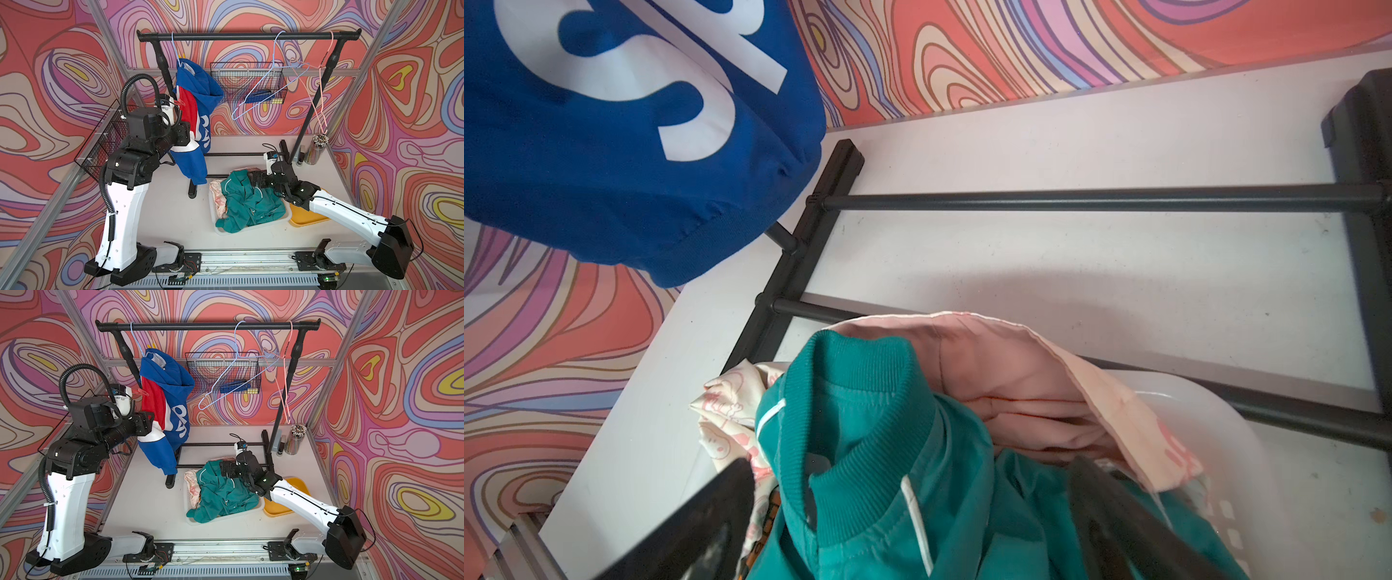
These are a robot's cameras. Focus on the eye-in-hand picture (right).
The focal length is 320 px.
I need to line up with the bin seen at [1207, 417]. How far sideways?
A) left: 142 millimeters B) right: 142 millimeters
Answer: B
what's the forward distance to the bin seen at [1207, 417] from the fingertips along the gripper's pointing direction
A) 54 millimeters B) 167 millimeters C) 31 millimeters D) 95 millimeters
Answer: A
